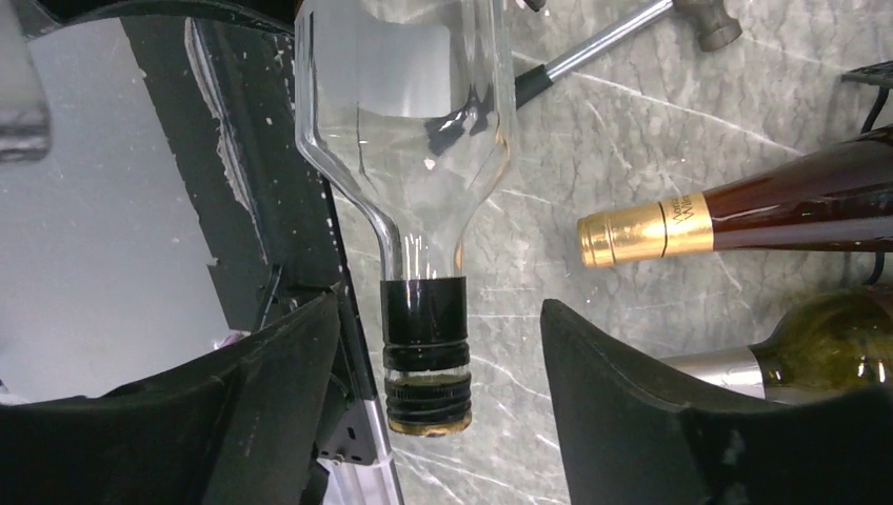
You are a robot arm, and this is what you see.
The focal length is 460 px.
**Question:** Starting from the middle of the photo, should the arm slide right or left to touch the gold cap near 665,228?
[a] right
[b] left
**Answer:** a

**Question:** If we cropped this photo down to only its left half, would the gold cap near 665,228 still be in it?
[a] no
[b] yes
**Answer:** a

